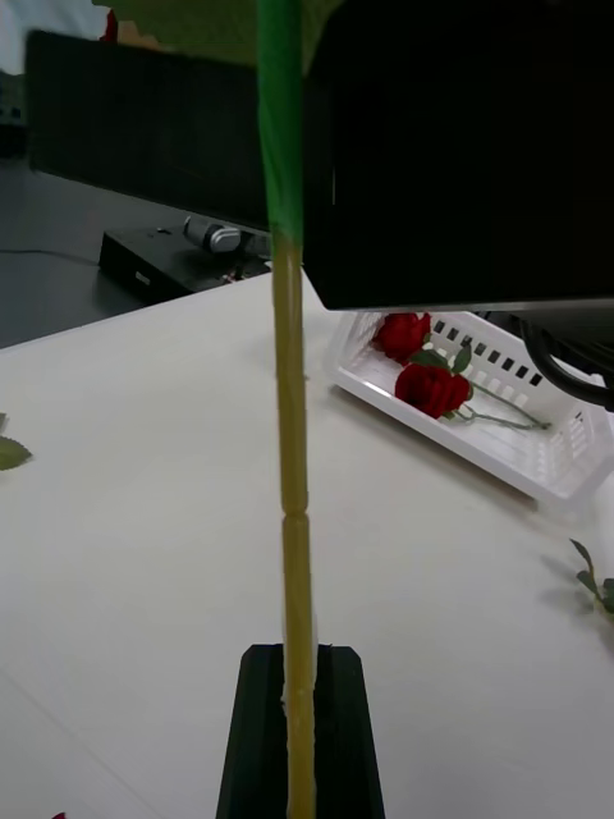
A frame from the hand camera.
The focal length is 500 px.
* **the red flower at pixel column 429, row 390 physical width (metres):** 0.061
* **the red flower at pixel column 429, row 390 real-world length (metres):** 0.088
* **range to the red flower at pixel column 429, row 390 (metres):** 0.637
